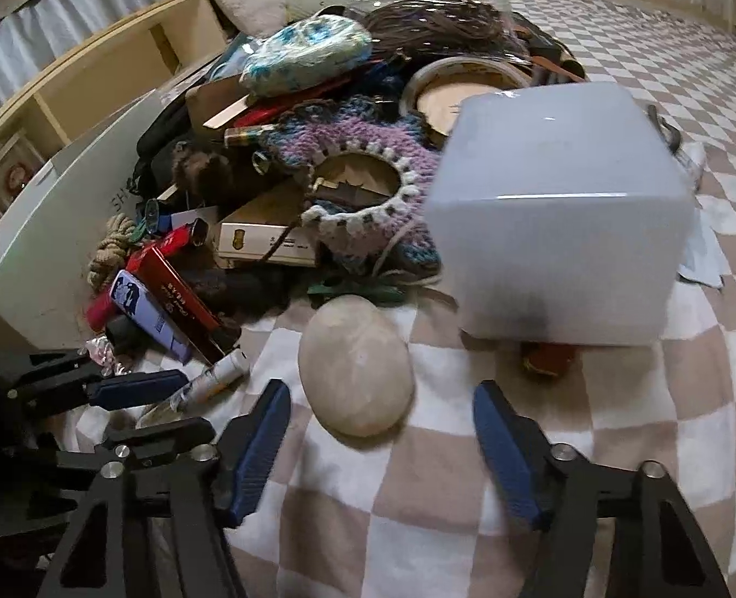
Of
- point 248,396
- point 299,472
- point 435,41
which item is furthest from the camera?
point 435,41

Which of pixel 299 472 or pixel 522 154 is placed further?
pixel 299 472

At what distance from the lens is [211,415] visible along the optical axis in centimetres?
15.0

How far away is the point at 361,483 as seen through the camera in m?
0.116

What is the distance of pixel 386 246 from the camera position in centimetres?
15.0

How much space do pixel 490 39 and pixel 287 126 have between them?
0.485ft

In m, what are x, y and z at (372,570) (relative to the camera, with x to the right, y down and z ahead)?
(0.000, 0.100, 0.095)

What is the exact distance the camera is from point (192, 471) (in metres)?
0.067

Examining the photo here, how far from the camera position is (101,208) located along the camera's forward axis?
0.226 metres

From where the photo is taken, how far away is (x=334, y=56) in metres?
0.161

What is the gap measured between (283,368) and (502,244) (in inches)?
4.54

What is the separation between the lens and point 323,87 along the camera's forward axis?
184 millimetres

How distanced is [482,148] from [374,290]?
8.5 cm

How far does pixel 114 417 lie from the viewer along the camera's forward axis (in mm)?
168

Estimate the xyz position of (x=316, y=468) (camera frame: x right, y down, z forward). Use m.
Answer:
(-0.022, 0.069, 0.125)

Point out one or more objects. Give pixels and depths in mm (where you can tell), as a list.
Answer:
- translucent white cube container (560, 218): 78 mm
- pale oval stone (356, 366): 127 mm
- white board (63, 228)

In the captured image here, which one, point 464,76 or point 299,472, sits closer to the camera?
point 299,472

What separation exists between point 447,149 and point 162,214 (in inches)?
6.90
